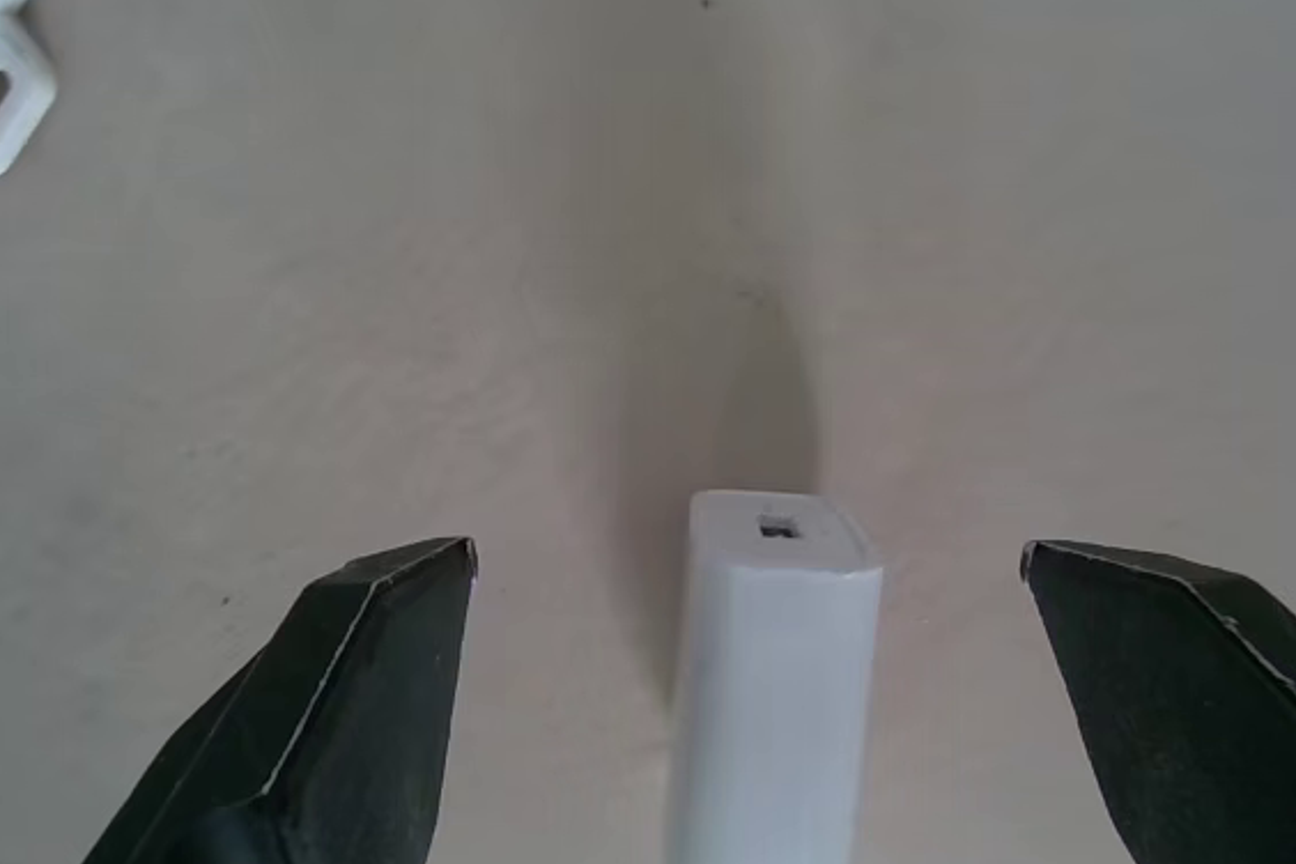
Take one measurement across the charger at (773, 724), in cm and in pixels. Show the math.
True span ≈ 2.6 cm
Endpoints: (675, 717), (865, 732)
Apparent span = √((865 − 675)² + (732 − 717)²) = 191 px
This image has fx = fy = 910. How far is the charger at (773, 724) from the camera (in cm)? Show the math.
Depth = focal length × true span ÷ apparent span = 910 × 2.6 ÷ 191 = 12.4 cm
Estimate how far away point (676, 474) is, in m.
0.149
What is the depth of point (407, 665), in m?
0.080
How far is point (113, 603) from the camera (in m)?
0.151
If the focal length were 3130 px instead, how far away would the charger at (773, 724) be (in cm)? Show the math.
Depth = focal length × true span ÷ apparent span = 3130 × 2.6 ÷ 191 = 42.6 cm
